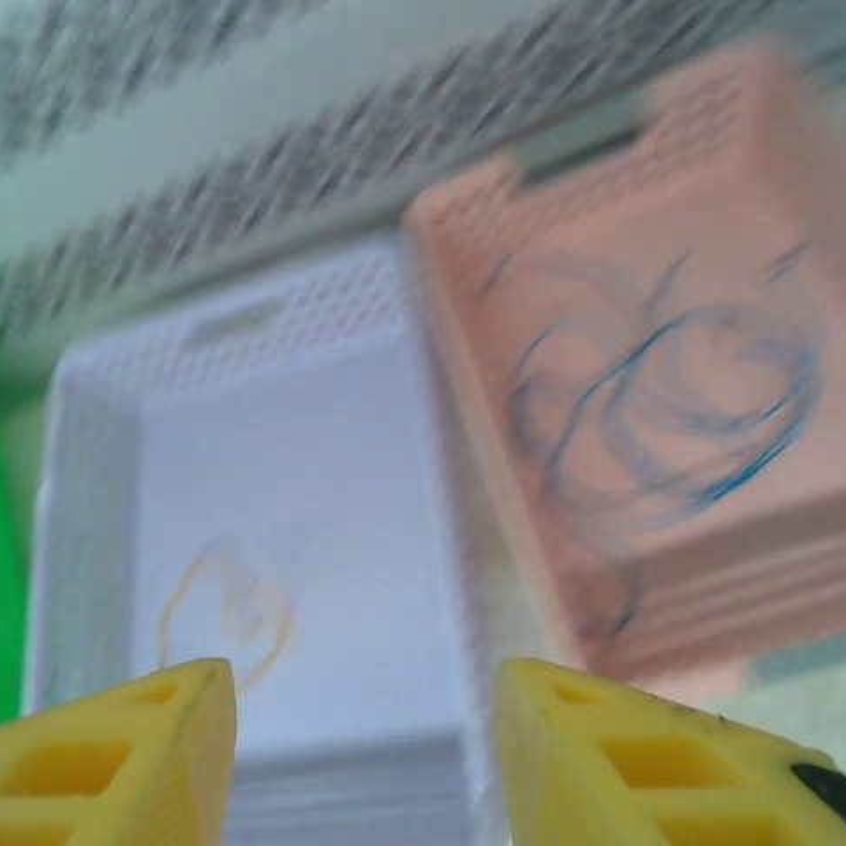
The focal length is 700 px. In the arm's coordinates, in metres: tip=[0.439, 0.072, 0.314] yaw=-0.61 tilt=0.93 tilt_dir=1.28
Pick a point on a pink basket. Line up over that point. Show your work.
Pink basket: at (681, 326)
Spot straight below the gripper: (596, 721)
Offset right in the picture ≈ 0.076 m
Offset up in the picture ≈ 0.211 m
Picture right, in the arm's axes = (cos(yaw), sin(yaw)) = (cos(-0.61), sin(-0.61)) = (0.820, -0.573)
Picture up, in the arm's axes = (-sin(yaw), cos(yaw)) = (0.573, 0.820)
Move = offset right * picture right + offset up * picture up = 0.076 * (0.820, -0.573) + 0.211 * (0.573, 0.820) = (0.183, 0.129) m
Goal = tip + move = (0.439, 0.072) + (0.183, 0.129) = (0.622, 0.201) m
Length of the move = sqrt(0.183^2 + 0.129^2) = 0.224 m
Lined up before moving (within 0.02 m)? 0.224 >= 0.02, so no
